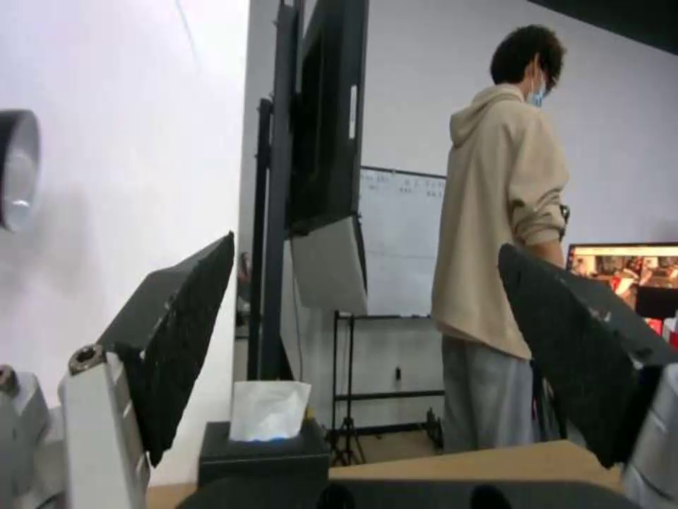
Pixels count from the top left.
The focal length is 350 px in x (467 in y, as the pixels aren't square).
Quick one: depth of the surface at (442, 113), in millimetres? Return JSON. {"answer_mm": 3243}
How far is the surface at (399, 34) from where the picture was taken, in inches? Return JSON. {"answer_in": 125}
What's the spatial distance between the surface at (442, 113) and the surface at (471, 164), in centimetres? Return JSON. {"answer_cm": 227}
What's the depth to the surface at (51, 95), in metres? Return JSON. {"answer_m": 0.59}
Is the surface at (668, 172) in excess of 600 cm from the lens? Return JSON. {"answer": false}
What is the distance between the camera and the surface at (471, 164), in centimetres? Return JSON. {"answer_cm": 118}
